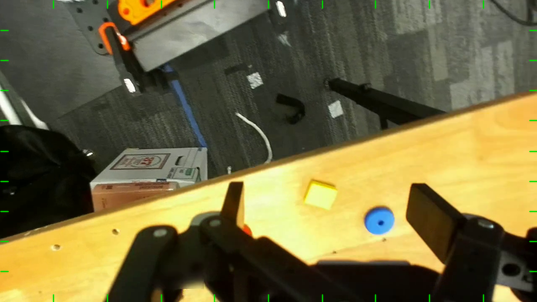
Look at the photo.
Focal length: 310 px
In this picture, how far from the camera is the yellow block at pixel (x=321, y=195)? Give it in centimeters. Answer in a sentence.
The camera is 36.8 cm from the yellow block at pixel (x=321, y=195).
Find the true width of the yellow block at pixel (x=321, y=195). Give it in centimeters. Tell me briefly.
Something like 3.6 cm.
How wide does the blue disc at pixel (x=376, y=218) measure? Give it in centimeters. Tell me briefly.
Close to 3.7 cm.
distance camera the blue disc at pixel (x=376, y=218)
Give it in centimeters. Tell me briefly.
Close to 38.5 cm.
